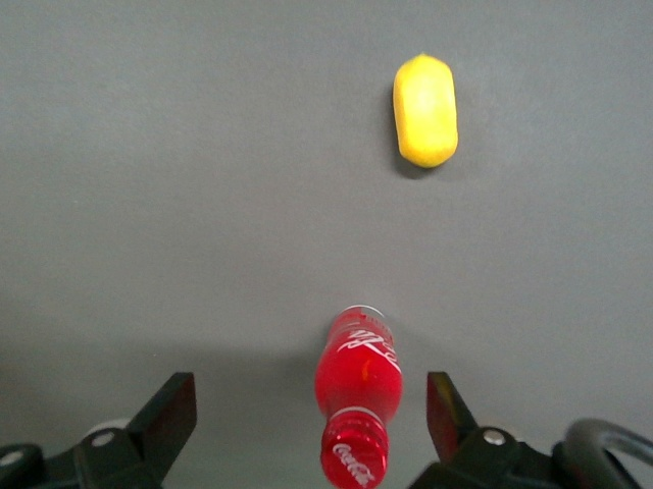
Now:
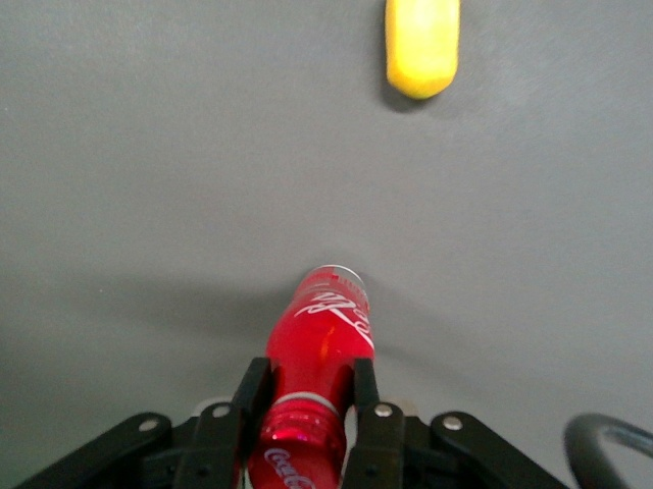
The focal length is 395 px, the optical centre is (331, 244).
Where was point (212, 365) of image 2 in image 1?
[258, 418]
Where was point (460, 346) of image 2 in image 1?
[489, 385]
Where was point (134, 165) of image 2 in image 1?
[184, 241]
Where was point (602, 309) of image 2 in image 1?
[617, 339]
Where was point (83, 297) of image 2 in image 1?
[139, 362]
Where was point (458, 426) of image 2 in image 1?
on the gripper
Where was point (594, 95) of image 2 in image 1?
[578, 151]
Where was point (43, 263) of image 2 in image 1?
[104, 333]
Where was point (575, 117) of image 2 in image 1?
[566, 171]
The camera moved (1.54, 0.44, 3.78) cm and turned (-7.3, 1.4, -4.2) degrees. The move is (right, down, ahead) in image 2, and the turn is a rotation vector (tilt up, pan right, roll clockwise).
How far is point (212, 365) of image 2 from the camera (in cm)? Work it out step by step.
Match in image 1: (258, 418)
Lens distortion: small
Corrected for the turn = (258, 418) rotated by (7.3, -1.4, 4.2) degrees = (241, 356)
Shift in x = 241 - 212 = 29 px
Pixels from centre = 241 - 331 = -90 px
Depth = (focal length * move right - pixels from centre * move ahead) / shift = (395 * 1.54 - (-90) * 3.78) / 29 = (608.3 - (-340.2)) / 29 = 948.5 / 29 = 32.7 cm
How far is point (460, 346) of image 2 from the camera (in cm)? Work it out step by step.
Match in image 1: (489, 385)
Lens distortion: small
Corrected for the turn = (489, 385) rotated by (7.3, -1.4, 4.2) degrees = (464, 340)
Shift in y = 340 - 346 = -6 px, too small to triangulate
Depth by eye ≈ 31.7 cm
